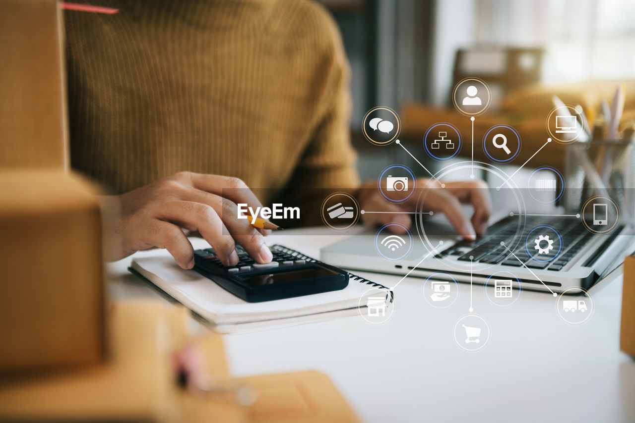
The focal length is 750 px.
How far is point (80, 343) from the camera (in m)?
0.401
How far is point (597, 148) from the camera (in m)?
0.776
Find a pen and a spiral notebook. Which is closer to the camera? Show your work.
Pen: at (612, 131), depth ≈ 78.4 cm
Spiral notebook: at (244, 311), depth ≈ 59.2 cm
Compare the depths: 59.2 < 78.4
Closer: spiral notebook
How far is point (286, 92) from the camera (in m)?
1.176
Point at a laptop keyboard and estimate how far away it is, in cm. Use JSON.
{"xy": [508, 237], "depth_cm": 72.6}
